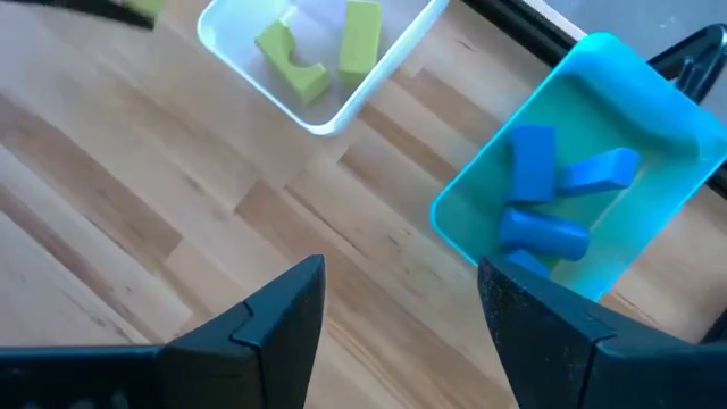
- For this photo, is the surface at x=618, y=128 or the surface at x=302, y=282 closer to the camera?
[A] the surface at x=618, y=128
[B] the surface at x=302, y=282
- [B]
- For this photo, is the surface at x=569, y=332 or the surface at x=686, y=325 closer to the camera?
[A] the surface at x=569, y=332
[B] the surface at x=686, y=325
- [A]
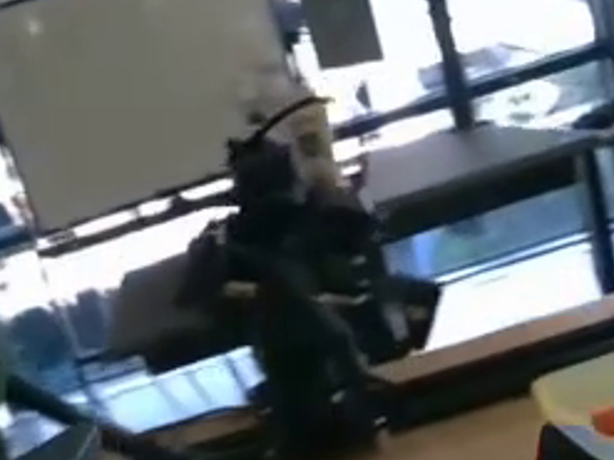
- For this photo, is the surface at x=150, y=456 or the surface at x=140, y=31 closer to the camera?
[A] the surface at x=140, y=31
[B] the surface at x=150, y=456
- [B]
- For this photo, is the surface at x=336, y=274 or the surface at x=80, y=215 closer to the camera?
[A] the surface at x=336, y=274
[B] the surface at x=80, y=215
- [A]
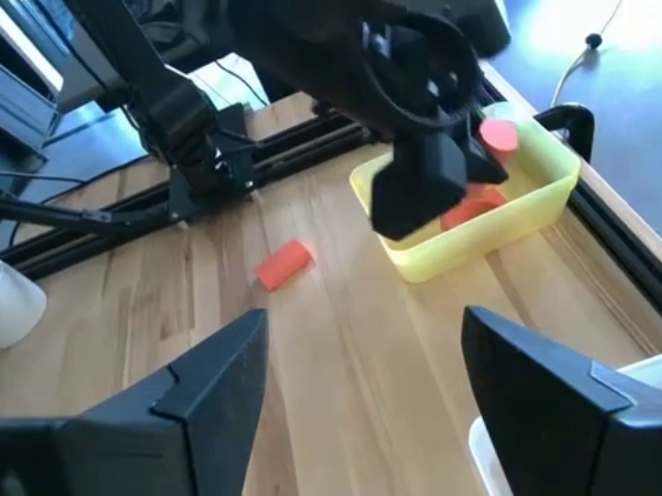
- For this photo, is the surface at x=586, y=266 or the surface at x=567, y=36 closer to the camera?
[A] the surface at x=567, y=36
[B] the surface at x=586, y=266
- [B]
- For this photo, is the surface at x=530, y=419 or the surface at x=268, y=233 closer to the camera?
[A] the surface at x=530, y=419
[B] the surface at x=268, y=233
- [A]
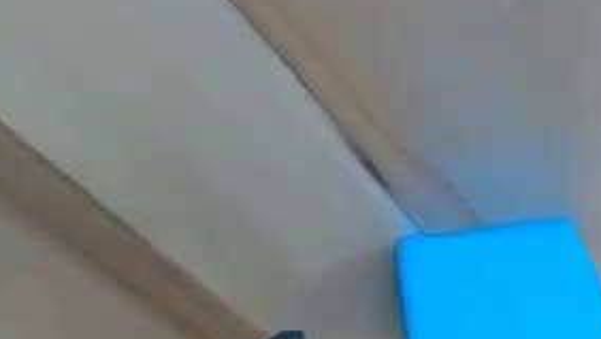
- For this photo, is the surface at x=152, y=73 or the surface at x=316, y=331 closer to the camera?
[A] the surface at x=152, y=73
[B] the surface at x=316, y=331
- [A]
